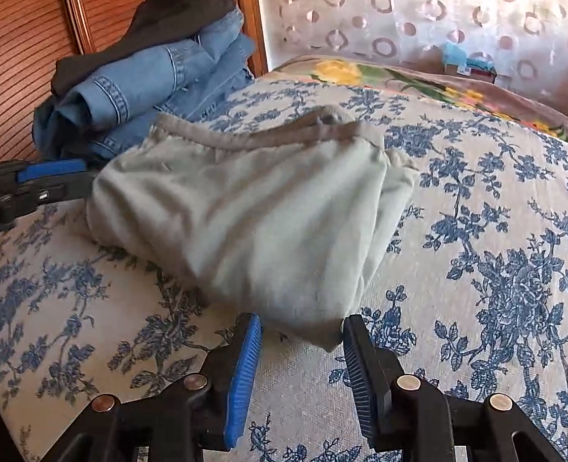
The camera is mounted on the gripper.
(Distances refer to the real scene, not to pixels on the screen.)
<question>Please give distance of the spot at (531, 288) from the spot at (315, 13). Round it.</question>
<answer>Roughly 221 cm.</answer>
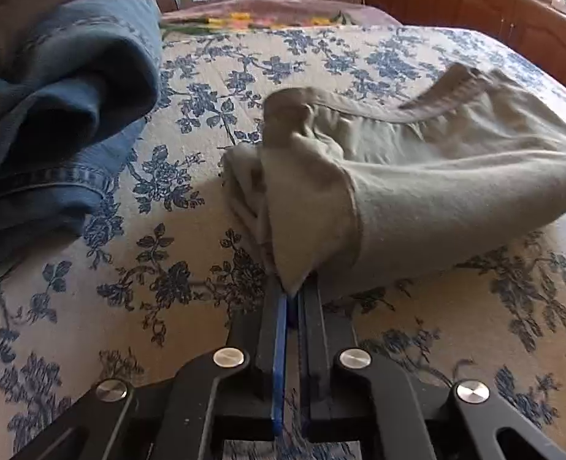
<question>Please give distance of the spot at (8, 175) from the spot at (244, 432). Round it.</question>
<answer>Roughly 13 cm.</answer>
